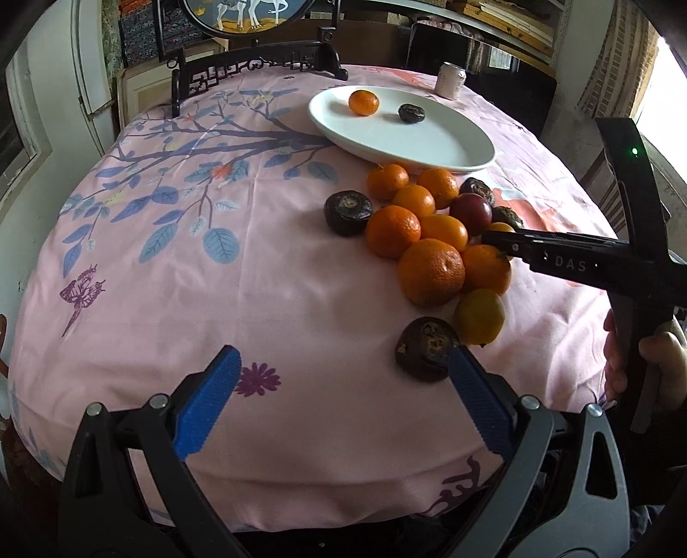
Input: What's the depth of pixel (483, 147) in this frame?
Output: about 29.4 centimetres
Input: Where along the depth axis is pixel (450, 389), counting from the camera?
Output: about 14.1 centimetres
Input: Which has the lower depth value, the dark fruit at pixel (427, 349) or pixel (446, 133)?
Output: the dark fruit at pixel (427, 349)
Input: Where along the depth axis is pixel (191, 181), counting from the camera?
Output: about 23.5 centimetres
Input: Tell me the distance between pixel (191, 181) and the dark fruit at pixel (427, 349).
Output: about 26.8 centimetres
